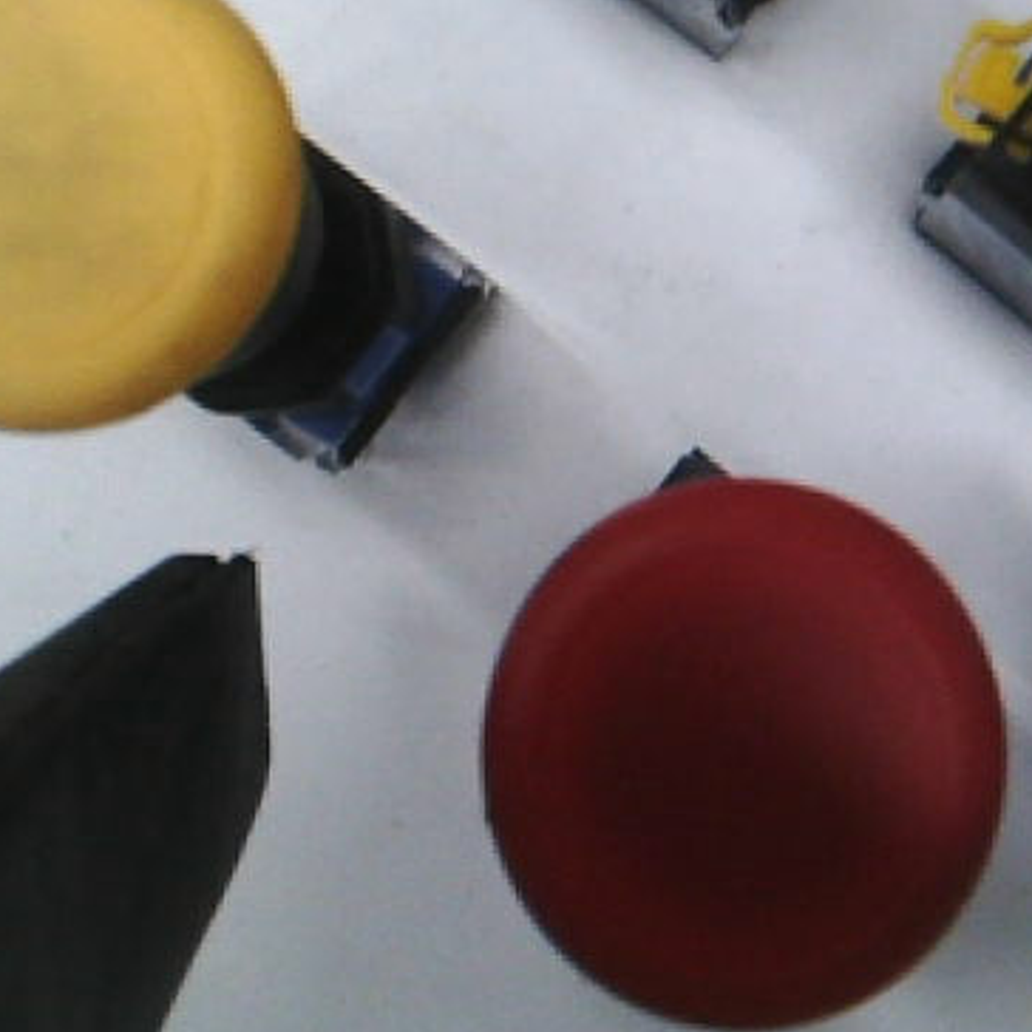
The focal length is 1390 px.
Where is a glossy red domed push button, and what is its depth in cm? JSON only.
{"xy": [744, 738], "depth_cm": 10.0}
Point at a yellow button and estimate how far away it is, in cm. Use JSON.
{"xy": [58, 177], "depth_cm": 10.6}
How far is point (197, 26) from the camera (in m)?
0.108
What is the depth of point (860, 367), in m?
0.177
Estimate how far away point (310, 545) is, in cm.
17.6
